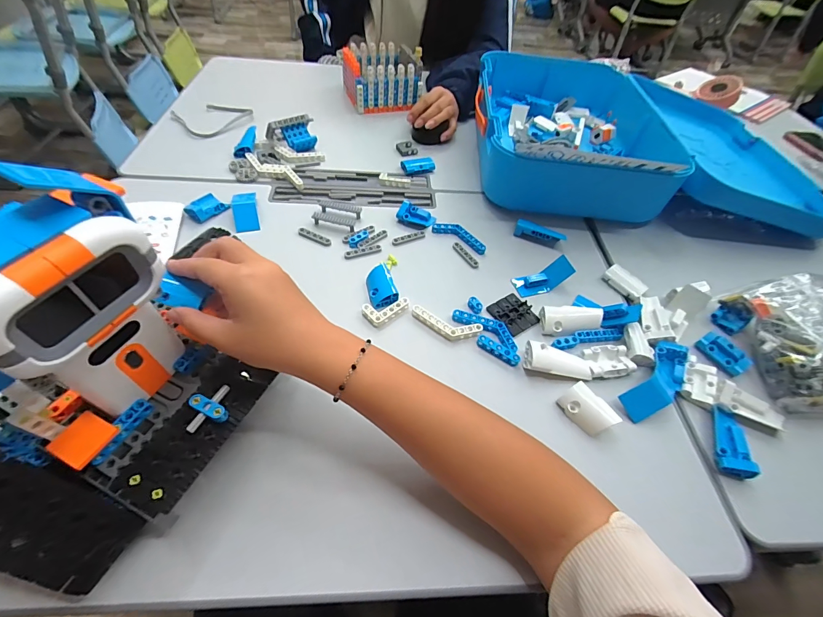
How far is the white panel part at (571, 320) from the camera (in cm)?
42.8
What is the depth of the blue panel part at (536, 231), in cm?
51.3
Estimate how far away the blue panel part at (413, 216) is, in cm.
52.3
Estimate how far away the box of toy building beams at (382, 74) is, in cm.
72.6
